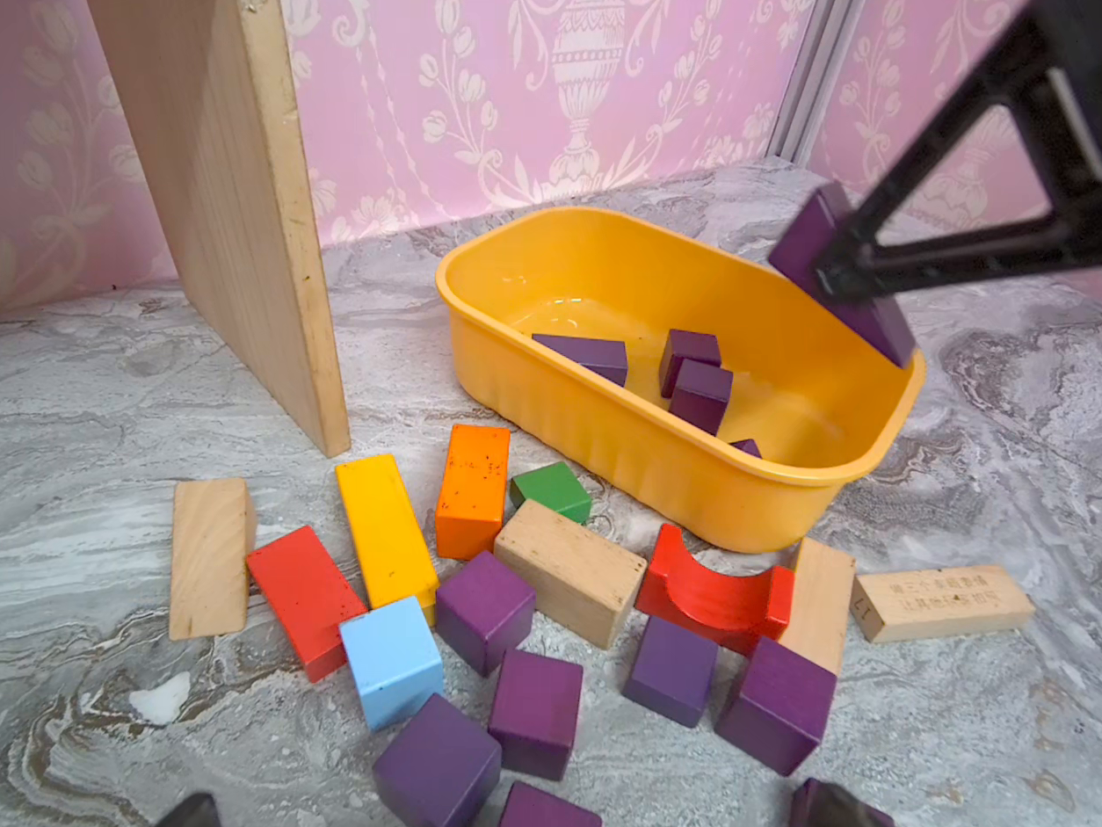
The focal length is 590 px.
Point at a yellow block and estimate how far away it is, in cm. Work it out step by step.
Location: (396, 567)
Endpoints: (357, 552), (423, 535)
Apparent size = √((423 - 357)² + (552 - 535)²) = 68 px
Actual size ≈ 3.0 cm
Depth = focal length · actual size / apparent size = 590 · 3.0 / 68 = 26.0 cm
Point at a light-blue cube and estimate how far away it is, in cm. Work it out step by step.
Location: (391, 648)
Endpoints: (354, 676), (437, 647)
Apparent size = √((437 - 354)² + (676 - 647)²) = 88 px
Actual size ≈ 3.0 cm
Depth = focal length · actual size / apparent size = 590 · 3.0 / 88 = 20.1 cm
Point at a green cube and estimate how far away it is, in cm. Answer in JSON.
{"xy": [549, 486], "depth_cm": 29.5}
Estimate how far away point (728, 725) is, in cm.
22.4
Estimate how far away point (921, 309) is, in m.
0.471
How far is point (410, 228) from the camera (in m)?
0.551
